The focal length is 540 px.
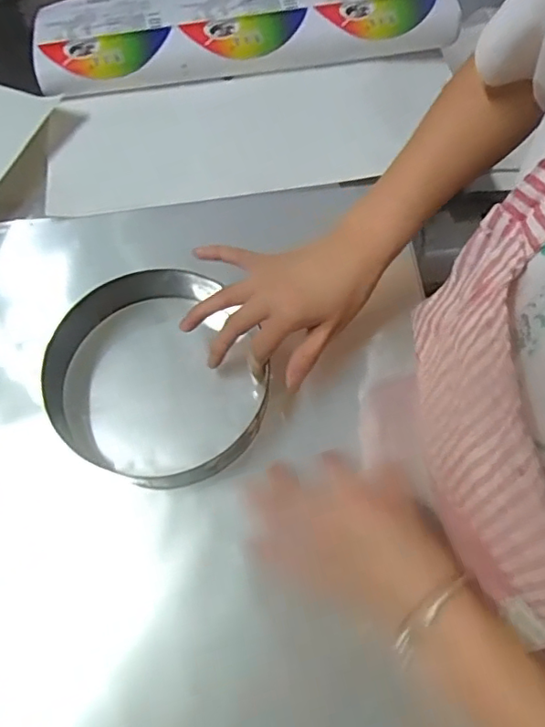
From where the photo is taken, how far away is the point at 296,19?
61.4 centimetres

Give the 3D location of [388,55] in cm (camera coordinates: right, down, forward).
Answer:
(14.2, -37.6, 64.8)

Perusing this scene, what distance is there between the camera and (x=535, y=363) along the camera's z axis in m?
0.24

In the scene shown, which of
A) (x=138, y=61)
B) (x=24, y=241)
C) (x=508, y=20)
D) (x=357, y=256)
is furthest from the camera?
(x=138, y=61)

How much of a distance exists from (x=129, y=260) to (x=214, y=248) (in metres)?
0.14

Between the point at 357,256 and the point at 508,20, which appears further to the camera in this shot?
the point at 357,256

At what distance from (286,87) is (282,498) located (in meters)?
0.49

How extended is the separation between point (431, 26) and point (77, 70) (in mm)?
416

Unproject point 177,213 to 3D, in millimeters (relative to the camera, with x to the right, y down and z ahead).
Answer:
(-98, -155, 554)

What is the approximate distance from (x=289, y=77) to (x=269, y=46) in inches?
1.69

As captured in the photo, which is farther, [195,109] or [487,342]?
[195,109]

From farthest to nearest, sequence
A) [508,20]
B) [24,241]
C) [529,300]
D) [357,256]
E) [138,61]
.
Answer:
[138,61], [24,241], [357,256], [508,20], [529,300]

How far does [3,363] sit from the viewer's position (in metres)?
0.51

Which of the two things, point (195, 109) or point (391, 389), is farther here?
point (195, 109)

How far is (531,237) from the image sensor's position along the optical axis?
0.25m

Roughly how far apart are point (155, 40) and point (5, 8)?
0.25 meters

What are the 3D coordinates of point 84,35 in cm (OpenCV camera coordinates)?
(-21.4, -37.4, 60.3)

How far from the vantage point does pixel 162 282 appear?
483mm

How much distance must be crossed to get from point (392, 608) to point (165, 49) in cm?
60.6

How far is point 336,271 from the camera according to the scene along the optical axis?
1.386 feet

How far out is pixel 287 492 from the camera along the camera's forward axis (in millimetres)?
415

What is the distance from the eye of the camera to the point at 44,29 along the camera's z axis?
2.026 ft

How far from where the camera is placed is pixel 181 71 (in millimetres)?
617
